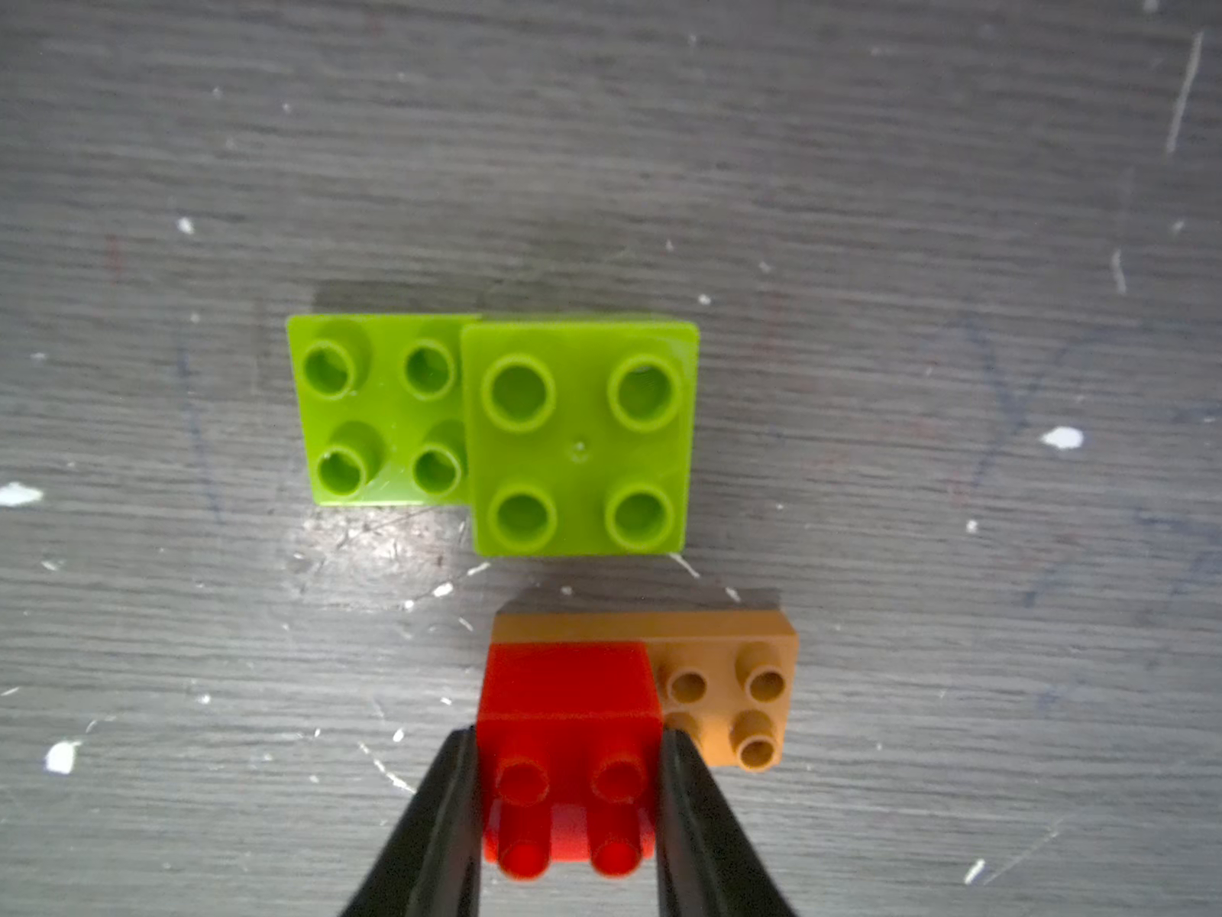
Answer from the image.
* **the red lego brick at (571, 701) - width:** 29 mm
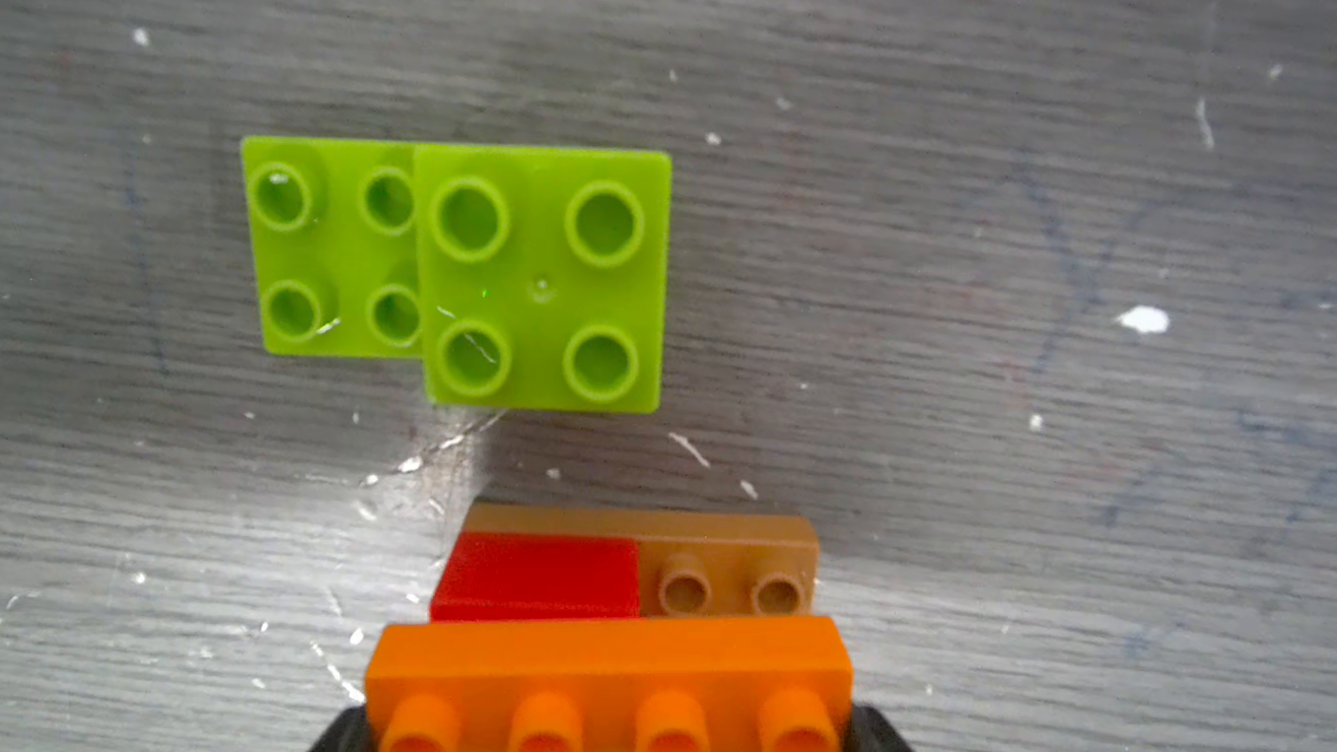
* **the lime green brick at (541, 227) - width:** 30 mm
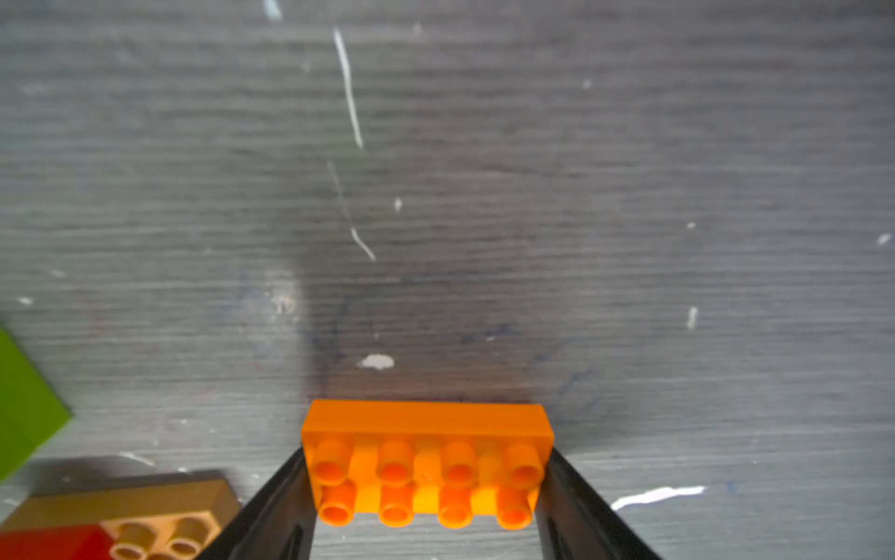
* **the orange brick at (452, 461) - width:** 31 mm
